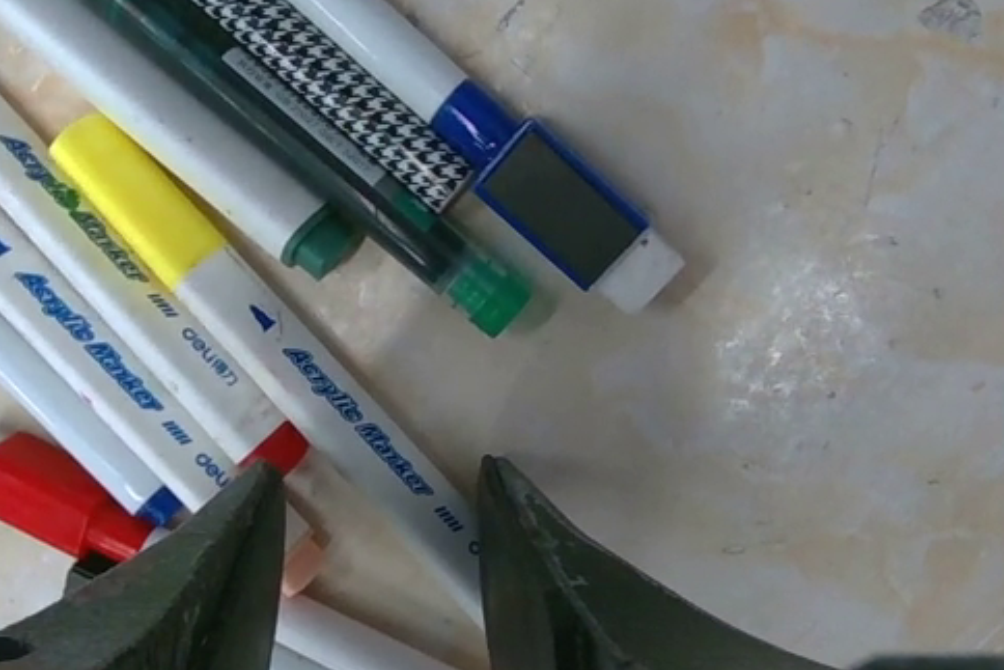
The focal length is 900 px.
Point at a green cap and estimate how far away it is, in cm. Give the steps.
Pixel: (322, 245)
Opposite edges: (298, 267), (345, 220)
Apparent size = sqrt((345 - 298)**2 + (267 - 220)**2) = 66 px
Actual size ~ 1.0 cm
Distance from the camera = focal length * actual size / apparent size = 900 * 1.0 / 66 = 13.6 cm
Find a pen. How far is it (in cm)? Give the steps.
Pixel: (169, 231)
Opposite edges: (262, 385), (313, 337)
Apparent size = sqrt((313 - 262)**2 + (385 - 337)**2) = 70 px
Actual size ~ 1.2 cm
Distance from the camera = focal length * actual size / apparent size = 900 * 1.2 / 70 = 15.4 cm
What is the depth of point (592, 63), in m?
0.13
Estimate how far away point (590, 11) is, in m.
0.13
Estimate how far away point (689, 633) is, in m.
0.08
